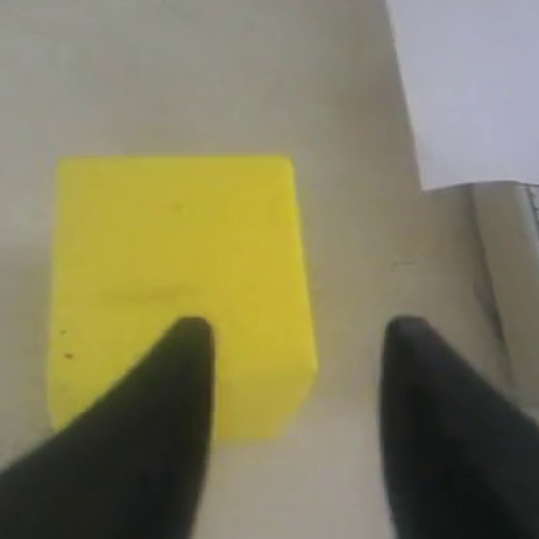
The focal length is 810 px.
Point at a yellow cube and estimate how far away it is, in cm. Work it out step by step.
Pixel: (162, 236)
Endpoints: (51, 298), (309, 298)
Apparent size = 309 - 51 = 258 px
Physical size ~ 6.1 cm
Distance from the camera = focal length * physical size / apparent size = 810 * 6.1 / 258 = 19.2 cm
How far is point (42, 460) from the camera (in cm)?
7.6
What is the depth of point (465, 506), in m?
0.072
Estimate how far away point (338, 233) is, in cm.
28.2
